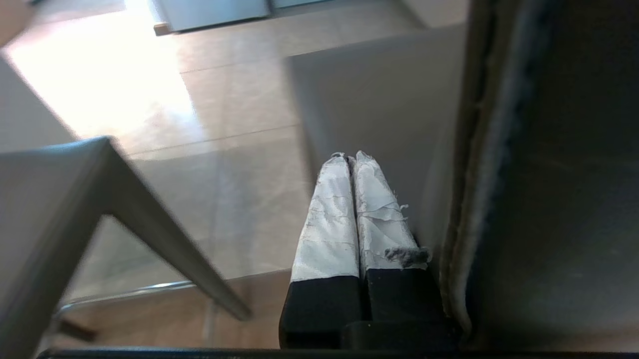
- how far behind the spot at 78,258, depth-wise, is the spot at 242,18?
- roughly 5.8 feet
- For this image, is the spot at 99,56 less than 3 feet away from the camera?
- no
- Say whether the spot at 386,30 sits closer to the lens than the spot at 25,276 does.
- no
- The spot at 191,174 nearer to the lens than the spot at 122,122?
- yes
